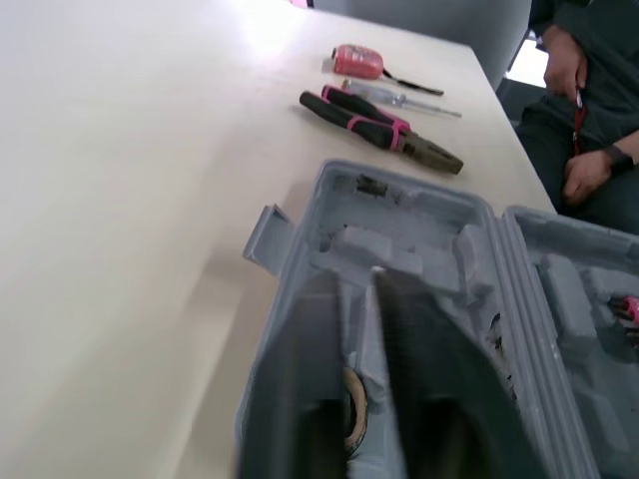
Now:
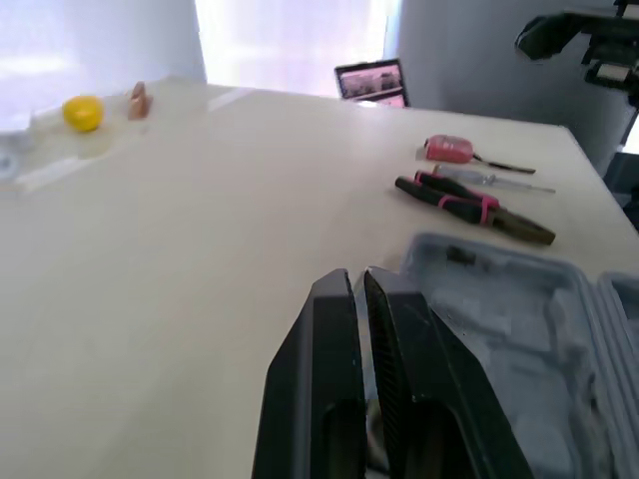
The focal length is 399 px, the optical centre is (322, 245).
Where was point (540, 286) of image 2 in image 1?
[449, 220]
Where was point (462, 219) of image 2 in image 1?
[372, 143]
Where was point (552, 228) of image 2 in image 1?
[460, 156]
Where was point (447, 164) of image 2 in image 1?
[356, 79]
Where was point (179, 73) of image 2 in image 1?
out of view
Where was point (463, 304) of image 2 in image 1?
[376, 244]
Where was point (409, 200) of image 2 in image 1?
[315, 119]
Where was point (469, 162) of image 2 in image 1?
[379, 78]
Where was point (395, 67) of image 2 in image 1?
out of view
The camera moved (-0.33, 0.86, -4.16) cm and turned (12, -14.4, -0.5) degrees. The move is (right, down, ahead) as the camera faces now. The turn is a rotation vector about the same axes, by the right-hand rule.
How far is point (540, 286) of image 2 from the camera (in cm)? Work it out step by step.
Same point in image 1: (449, 220)
Lens distortion: small
Without the rotation = (449, 220) rotated by (-12, 14.4, 0.5) degrees = (574, 308)
Shift in x = 574 - 540 = 34 px
Pixels from centre = 574 - 322 = 252 px
Depth = (focal length × move right - pixels from centre × move ahead) / shift = (399 × (-0.33) - 252 × (-4.16)) / 34 = (-131.67 - (-1048.32)) / 34 = 916.65 / 34 = 27.0 cm
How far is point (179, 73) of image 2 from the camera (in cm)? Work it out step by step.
Same point in image 1: out of view, so can't triangulate
Estimated depth ≈ 77.3 cm
